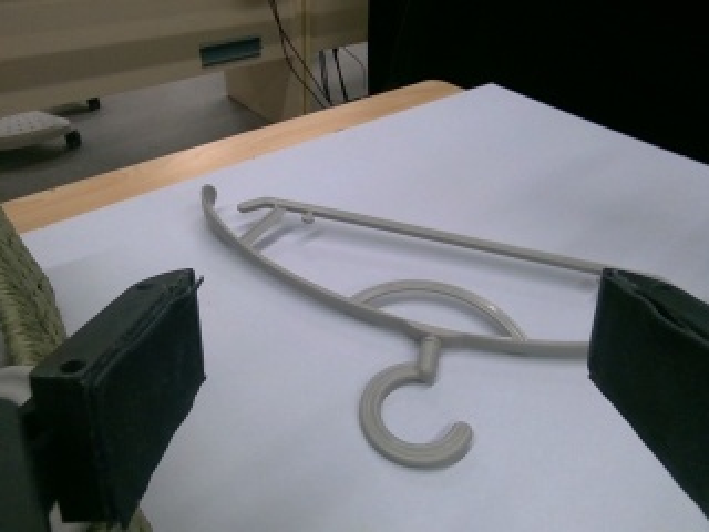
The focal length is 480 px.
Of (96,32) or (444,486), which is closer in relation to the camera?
(444,486)

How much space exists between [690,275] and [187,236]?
0.402 m

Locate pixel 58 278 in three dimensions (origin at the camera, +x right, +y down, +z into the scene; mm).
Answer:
(-214, 9, 343)

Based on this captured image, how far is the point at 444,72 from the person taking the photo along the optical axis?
53.53 inches

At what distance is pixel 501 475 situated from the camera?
0.249 m

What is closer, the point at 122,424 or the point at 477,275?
the point at 122,424

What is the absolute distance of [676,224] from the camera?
17.13 inches

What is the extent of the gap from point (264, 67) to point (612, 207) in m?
1.631

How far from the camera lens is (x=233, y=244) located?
1.215 feet

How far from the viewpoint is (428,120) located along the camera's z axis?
58.5 centimetres

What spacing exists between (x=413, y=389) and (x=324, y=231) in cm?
16.5

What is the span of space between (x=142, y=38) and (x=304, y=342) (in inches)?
52.28

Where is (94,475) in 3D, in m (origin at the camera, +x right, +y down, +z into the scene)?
(-0.035, 0.028, 0.064)

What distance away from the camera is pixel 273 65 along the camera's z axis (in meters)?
1.768

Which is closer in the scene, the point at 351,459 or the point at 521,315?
the point at 351,459

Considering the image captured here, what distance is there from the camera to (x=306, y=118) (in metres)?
0.617

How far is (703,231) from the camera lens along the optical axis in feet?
1.406
